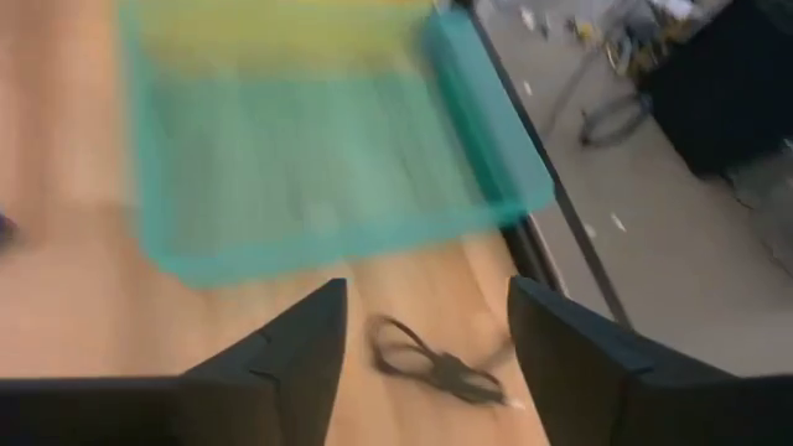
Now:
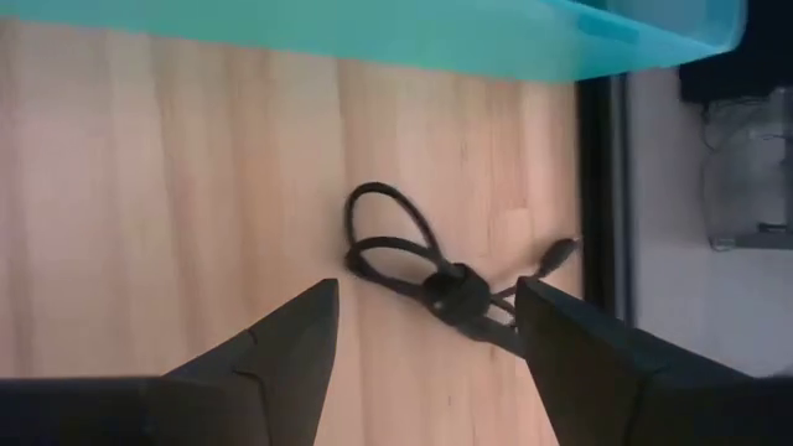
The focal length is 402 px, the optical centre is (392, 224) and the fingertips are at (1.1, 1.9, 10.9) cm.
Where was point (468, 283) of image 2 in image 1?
[447, 360]
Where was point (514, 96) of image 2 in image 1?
[459, 250]
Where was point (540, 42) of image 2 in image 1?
[462, 220]
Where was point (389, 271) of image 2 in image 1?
[405, 368]
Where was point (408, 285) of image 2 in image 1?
[418, 374]
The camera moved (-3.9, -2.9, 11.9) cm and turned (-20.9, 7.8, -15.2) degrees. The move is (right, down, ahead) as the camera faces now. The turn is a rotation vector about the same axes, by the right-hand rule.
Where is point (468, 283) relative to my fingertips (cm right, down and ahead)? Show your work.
In image 1: (447, 360)
Lens distortion: small
With the camera's turn undone = (447, 360) rotated by (20.9, -7.8, 15.2) degrees = (374, 212)
Shift in x = 374 - 468 = -94 px
Pixels from centre = 374 - 392 = -18 px
Depth = (focal length * move right - pixels from centre * move ahead) / shift = (402 * (-3.9) - (-18) * 11.9) / (-94) = (-1567.8 - (-214.2)) / (-94) = -1353.6 / (-94) = 14.4 cm
Right of the camera = (x - centre x) * depth / focal length = (468 - 392) * 14.4 / 402 = 2.7 cm
Down from the camera = (y - centre y) * depth / focal length = (283 - 224) * 14.4 / 402 = 2.1 cm
Offset = (right, down, depth) - fingertips = (2.7, 2.1, 14.4) - (1.1, 1.9, 10.9) = (1.6, 0.2, 3.5) cm
Would the fingertips close on that exact spot? no
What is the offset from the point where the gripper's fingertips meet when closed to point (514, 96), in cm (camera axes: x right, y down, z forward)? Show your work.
In image 1: (459, 250)
Lens distortion: small
With the camera's turn undone = (459, 250) rotated by (20.9, -7.8, 15.2) degrees = (416, 112)
Shift in x = 416 - 514 = -98 px
Pixels from centre = 416 - 392 = 24 px
Depth = (focal length * move right - pixels from centre * move ahead) / shift = (402 * (-3.9) - 24 * 11.9) / (-98) = (-1567.8 - 285.6) / (-98) = -1853.4 / (-98) = 18.9 cm
Right of the camera = (x - centre x) * depth / focal length = (514 - 392) * 18.9 / 402 = 5.7 cm
Down from the camera = (y - centre y) * depth / focal length = (96 - 224) * 18.9 / 402 = -6.0 cm
Offset = (right, down, depth) - fingertips = (5.7, -6.0, 18.9) - (1.1, 1.9, 10.9) = (4.6, -7.9, 8.0) cm
Would the fingertips close on that exact spot? no
